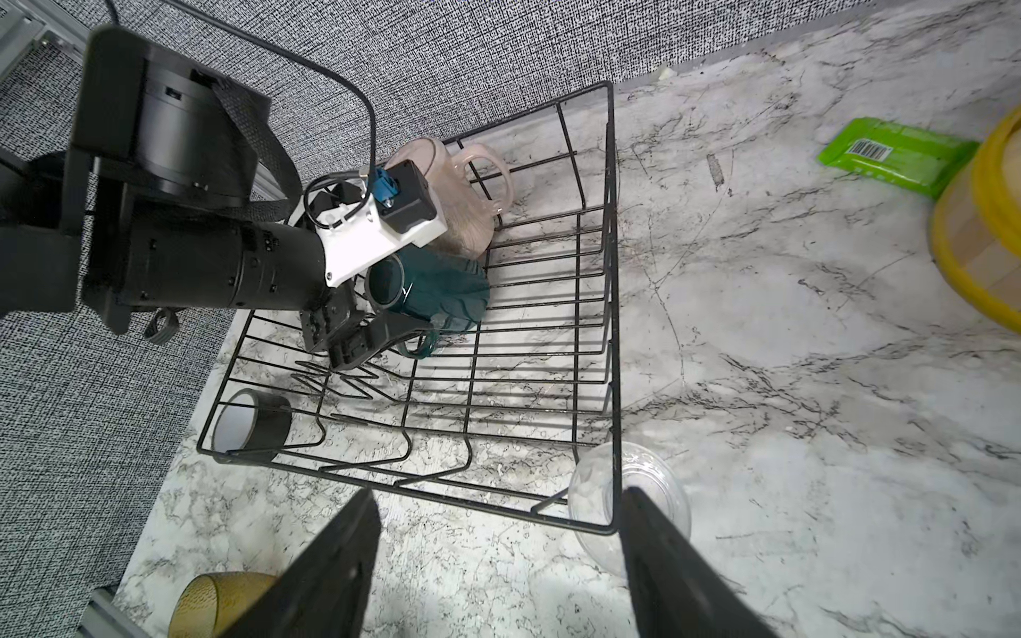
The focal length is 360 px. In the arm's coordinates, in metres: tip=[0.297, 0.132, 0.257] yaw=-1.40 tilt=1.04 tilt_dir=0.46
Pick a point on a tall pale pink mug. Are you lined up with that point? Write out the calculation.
Tall pale pink mug: at (467, 226)
Spot straight below the gripper: (631, 522)
Gap right in the image ~ -0.114 m
Gap up in the image ~ 0.261 m
Image right, in the arm's axes = (cos(yaw), sin(yaw)) = (cos(-1.40), sin(-1.40)) = (0.170, -0.985)
Image up, in the arm's axes = (-sin(yaw), cos(yaw)) = (0.985, 0.170)
Move = gap right * image right + gap up * image up = -0.114 * (0.170, -0.985) + 0.261 * (0.985, 0.170) = (0.238, 0.157) m
New position = tip + move = (0.297, 0.132) + (0.238, 0.157) = (0.535, 0.289) m
Distance to move = sqrt(0.238**2 + 0.157**2) = 0.285 m
Lined up (within 0.02 m)? 0.285 >= 0.02, so no
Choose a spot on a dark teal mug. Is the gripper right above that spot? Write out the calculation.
Dark teal mug: at (441, 298)
Spot straight below the gripper: (631, 522)
Gap right in the image ~ -0.126 m
Gap up in the image ~ 0.169 m
Image right, in the arm's axes = (cos(yaw), sin(yaw)) = (cos(-1.40), sin(-1.40)) = (0.170, -0.985)
Image up, in the arm's axes = (-sin(yaw), cos(yaw)) = (0.985, 0.170)
Move = gap right * image right + gap up * image up = -0.126 * (0.170, -0.985) + 0.169 * (0.985, 0.170) = (0.145, 0.153) m
New position = tip + move = (0.297, 0.132) + (0.145, 0.153) = (0.442, 0.285) m
Distance to move = sqrt(0.145**2 + 0.153**2) = 0.211 m
Lined up (within 0.02 m)? 0.211 >= 0.02, so no
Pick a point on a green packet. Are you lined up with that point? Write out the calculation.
Green packet: at (895, 154)
Spot straight below the gripper: (631, 522)
Gap right in the image ~ 0.251 m
Gap up in the image ~ 0.246 m
Image right, in the arm's axes = (cos(yaw), sin(yaw)) = (cos(-1.40), sin(-1.40)) = (0.170, -0.985)
Image up, in the arm's axes = (-sin(yaw), cos(yaw)) = (0.985, 0.170)
Move = gap right * image right + gap up * image up = 0.251 * (0.170, -0.985) + 0.246 * (0.985, 0.170) = (0.285, -0.205) m
New position = tip + move = (0.297, 0.132) + (0.285, -0.205) = (0.582, -0.073) m
Distance to move = sqrt(0.285**2 + (-0.205)**2) = 0.351 m
Lined up (within 0.02 m)? 0.351 >= 0.02, so no
